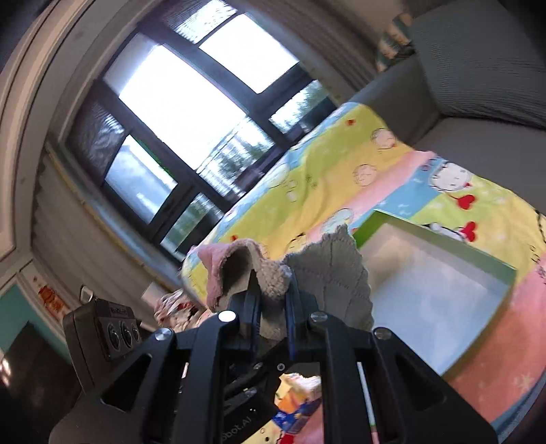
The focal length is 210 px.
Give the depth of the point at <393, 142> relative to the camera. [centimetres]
I'd say 50.6 centimetres.

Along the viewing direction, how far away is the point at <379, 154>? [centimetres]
Its depth is about 52.7 centimetres.

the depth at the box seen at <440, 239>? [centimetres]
19.0 centimetres, roughly.

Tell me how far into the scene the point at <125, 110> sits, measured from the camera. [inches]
About 42.0 inches from the camera.

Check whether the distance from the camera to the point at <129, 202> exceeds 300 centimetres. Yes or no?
no

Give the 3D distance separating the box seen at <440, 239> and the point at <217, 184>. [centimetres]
Approximately 133.7 centimetres.

